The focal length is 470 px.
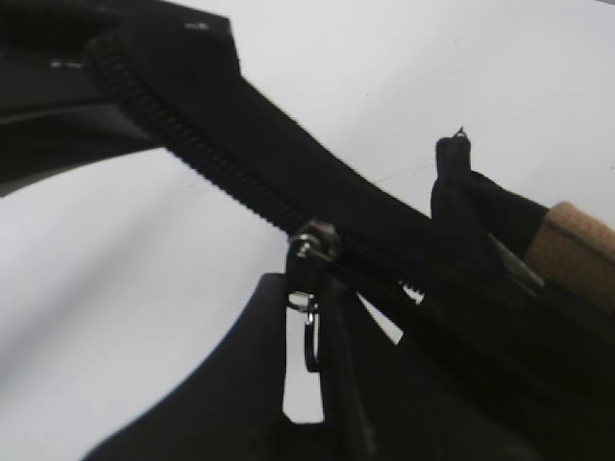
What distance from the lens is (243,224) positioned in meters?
0.368

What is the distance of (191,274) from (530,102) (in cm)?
28.1

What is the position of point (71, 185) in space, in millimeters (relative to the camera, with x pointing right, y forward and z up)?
(-220, 439, 25)

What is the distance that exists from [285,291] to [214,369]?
0.032m

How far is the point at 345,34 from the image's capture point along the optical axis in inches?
16.74

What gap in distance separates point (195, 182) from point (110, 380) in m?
0.164

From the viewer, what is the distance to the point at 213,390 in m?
0.071

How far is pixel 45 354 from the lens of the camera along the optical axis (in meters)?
0.368

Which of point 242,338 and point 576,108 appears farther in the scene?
point 576,108

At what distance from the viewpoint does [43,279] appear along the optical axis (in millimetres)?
400

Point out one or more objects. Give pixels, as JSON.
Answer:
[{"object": "slider", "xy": [312, 241]}]

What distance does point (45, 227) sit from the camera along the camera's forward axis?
0.426 m

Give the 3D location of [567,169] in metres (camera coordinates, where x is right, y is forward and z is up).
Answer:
(0.170, 0.313, 0.029)

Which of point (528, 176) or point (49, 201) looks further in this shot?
point (49, 201)

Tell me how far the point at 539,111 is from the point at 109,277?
35.0 centimetres

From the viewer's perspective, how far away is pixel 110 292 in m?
0.375

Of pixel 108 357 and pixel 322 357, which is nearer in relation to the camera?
pixel 322 357

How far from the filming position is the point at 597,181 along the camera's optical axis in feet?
0.999
